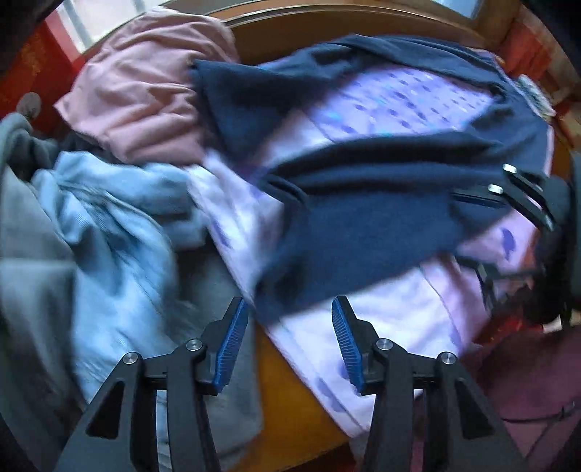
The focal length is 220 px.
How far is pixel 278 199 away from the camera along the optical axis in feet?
0.523

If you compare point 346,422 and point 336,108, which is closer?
point 346,422

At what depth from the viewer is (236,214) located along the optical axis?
158 mm

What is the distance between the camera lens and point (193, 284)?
0.147 metres

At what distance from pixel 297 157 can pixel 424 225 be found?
0.393 ft

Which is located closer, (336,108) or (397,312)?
(397,312)

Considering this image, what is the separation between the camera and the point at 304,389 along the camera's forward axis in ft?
0.470

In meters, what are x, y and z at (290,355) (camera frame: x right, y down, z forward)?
(0.000, 0.075, 0.139)

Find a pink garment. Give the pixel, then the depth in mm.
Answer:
[145, 90], 117 mm

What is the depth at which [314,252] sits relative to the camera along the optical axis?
0.507 ft

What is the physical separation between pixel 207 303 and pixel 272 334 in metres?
0.051

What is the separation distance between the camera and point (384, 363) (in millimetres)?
63

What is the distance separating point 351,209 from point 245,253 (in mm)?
87

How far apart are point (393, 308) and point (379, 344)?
0.296 feet

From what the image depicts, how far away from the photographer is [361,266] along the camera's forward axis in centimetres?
15.3

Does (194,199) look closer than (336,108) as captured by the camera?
Yes

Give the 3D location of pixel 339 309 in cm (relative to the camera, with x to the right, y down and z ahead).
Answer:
(2.2, 2.9, 9.7)

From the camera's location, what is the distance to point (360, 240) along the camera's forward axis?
0.158m
